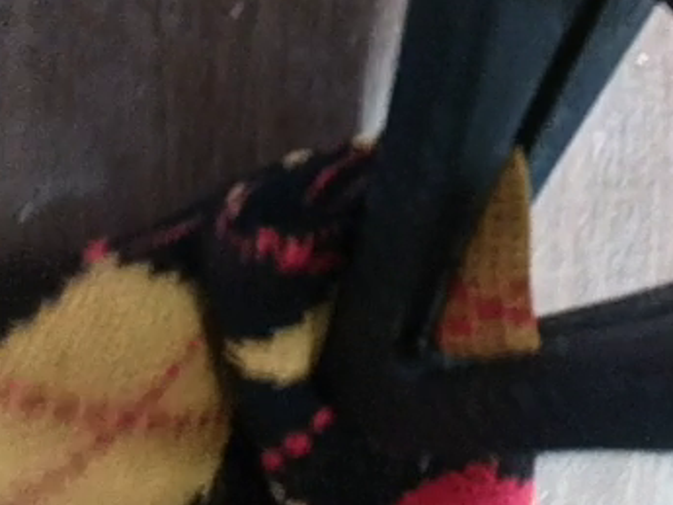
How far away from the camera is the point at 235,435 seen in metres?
0.081

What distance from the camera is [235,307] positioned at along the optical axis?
7.2 cm

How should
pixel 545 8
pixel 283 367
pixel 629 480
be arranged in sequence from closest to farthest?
pixel 545 8 → pixel 283 367 → pixel 629 480

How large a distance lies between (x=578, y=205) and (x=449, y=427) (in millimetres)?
74

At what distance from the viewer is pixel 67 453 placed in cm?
6.6

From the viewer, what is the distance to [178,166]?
77mm

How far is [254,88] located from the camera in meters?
0.081

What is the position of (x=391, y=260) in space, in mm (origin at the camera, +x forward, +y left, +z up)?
(65, -5, -1)

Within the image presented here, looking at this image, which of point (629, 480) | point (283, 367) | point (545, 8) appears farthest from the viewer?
point (629, 480)

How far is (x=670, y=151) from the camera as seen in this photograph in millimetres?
143

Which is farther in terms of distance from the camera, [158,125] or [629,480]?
[629,480]

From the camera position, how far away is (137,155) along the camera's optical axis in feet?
0.243

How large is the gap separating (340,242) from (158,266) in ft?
0.066

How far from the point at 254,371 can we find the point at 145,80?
35mm

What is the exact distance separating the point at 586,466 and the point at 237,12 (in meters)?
0.131

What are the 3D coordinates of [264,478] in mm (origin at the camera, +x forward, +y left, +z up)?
(85, 10, -30)

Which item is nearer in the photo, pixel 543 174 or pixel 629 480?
pixel 543 174

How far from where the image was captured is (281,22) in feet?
0.265

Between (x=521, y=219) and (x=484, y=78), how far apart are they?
0.018 metres

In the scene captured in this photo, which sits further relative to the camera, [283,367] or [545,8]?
[283,367]

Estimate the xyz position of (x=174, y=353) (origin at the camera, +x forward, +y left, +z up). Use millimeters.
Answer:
(72, 18, -11)

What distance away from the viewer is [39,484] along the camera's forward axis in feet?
0.214

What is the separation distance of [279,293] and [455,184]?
0.078 feet
